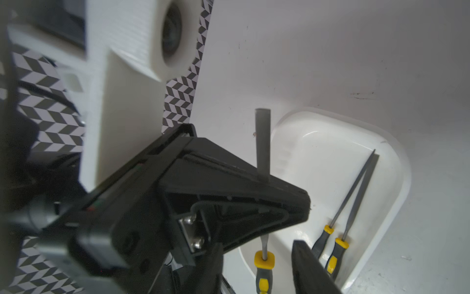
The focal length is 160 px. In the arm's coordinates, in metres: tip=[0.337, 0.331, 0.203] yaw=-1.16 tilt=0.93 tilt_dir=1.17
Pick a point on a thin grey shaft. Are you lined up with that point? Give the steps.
Thin grey shaft: pixel (369, 172)
Spot straight below the gripper: (247, 242)
Error right in the picture ~ 0.046 m
Error up in the picture ~ 0.045 m
Picture right, in the arm's axes = (cos(yaw), sin(yaw)) = (cos(-1.16), sin(-1.16)) = (0.399, -0.917)
Picture up, in the arm's axes = (-sin(yaw), cos(yaw)) = (0.917, 0.399)
Move = error right * picture right + error up * picture up = 0.046 * (0.399, -0.917) + 0.045 * (0.917, 0.399) = (0.060, -0.024) m
Target = tip + move = (0.337, 0.331) + (0.060, -0.024) = (0.397, 0.307) m
Distance to move = sqrt(0.060**2 + (-0.024)**2) = 0.065 m
Lined up (within 0.02 m)? 0.065 >= 0.02, so no
